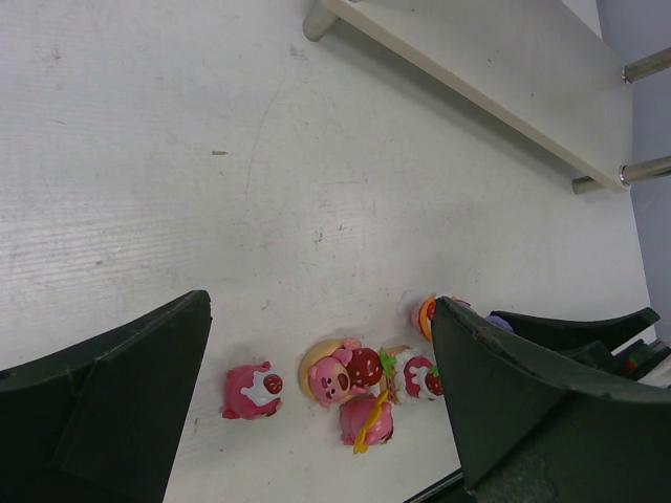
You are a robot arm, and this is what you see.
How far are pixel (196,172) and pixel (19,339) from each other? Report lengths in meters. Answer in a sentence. The 3D distance between pixel (196,172) and pixel (19,339) comes to 0.162 m.
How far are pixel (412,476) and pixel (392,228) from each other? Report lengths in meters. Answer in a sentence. The 3D distance between pixel (412,476) and pixel (392,228) comes to 0.246 m.
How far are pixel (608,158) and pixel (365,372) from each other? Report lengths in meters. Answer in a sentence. The 3D distance between pixel (608,158) and pixel (365,372) comes to 0.456 m.
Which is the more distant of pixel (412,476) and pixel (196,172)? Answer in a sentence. Of pixel (412,476) and pixel (196,172), the camera is farther from pixel (412,476).
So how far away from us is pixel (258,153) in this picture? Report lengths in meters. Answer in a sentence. From the viewpoint of this photo, pixel (258,153) is 0.351 m away.
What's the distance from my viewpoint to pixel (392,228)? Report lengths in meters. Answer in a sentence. The range from the camera to pixel (392,228) is 0.420 m.
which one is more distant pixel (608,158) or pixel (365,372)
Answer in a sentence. Comparing pixel (608,158) with pixel (365,372), the object at greater depth is pixel (608,158).
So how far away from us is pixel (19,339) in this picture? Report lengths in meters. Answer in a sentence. Pixel (19,339) appears at a camera distance of 0.255 m.
